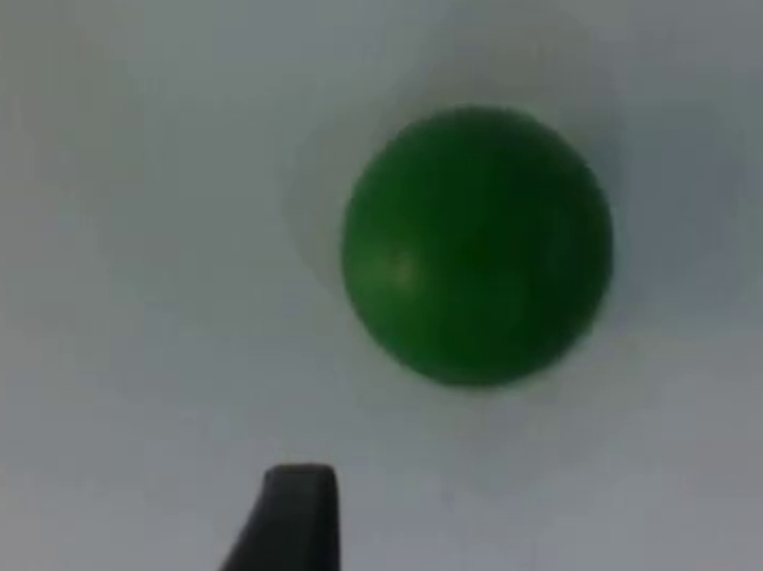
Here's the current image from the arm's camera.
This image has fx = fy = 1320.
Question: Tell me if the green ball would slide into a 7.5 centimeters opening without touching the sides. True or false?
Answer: true

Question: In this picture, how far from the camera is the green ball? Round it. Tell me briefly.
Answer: 19 centimeters, roughly.

